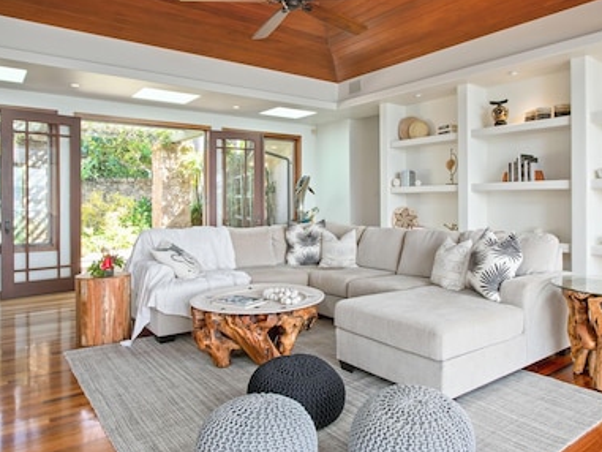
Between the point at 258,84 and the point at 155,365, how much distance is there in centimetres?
409

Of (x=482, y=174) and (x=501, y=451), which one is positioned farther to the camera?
(x=482, y=174)

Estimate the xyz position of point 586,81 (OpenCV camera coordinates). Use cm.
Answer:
(282, -142, 420)

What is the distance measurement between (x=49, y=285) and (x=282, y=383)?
509 cm

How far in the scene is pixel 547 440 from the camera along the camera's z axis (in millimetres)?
2152

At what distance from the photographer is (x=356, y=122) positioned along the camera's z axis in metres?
7.89

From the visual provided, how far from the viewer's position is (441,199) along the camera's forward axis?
642 cm

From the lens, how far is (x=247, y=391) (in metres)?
2.66

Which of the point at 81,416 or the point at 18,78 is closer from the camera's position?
the point at 81,416

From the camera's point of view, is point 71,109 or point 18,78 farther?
point 71,109

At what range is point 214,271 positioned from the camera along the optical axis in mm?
4463

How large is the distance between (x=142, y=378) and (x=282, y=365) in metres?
1.24

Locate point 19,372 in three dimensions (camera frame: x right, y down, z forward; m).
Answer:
(-1.92, 1.00, 3.43)

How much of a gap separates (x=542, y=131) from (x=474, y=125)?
785 mm

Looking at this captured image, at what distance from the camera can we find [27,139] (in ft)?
20.3

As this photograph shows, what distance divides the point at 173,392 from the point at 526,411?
81.2 inches

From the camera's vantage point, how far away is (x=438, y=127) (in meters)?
6.27

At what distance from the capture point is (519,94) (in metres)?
5.18

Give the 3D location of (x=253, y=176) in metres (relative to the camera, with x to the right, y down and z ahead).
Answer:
(-0.78, -0.88, 8.03)

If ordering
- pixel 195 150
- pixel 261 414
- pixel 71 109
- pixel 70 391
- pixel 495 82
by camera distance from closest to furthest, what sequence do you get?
pixel 261 414 → pixel 70 391 → pixel 495 82 → pixel 71 109 → pixel 195 150

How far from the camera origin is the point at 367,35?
5.67 metres

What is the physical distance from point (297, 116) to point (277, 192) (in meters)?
1.51

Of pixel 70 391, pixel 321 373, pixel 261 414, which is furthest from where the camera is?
pixel 70 391
